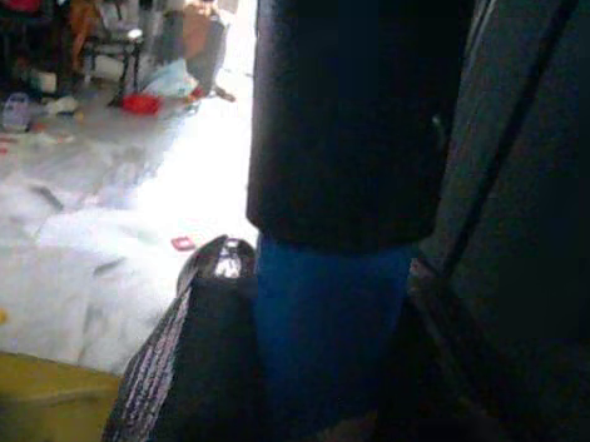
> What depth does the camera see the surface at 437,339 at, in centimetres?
about 7 centimetres
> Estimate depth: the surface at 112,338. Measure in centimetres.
about 110 centimetres
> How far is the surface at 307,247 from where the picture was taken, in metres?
about 0.06 metres
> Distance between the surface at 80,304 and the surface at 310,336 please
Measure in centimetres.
about 123 centimetres
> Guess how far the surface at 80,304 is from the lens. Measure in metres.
about 1.17 metres
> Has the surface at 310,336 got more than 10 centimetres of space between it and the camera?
no
